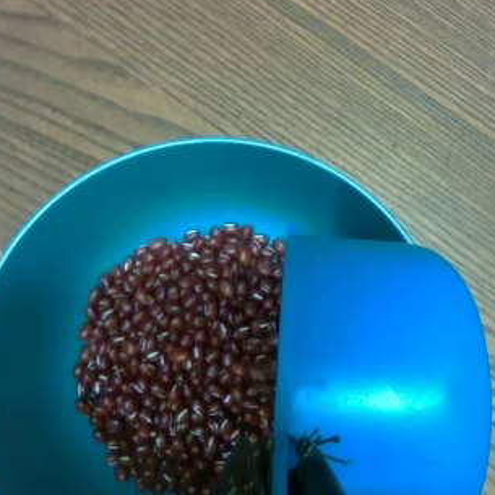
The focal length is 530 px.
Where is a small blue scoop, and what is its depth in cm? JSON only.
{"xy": [383, 369], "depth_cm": 10.4}
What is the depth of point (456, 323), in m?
0.113
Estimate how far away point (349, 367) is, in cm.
10.4
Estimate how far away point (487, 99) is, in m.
0.312
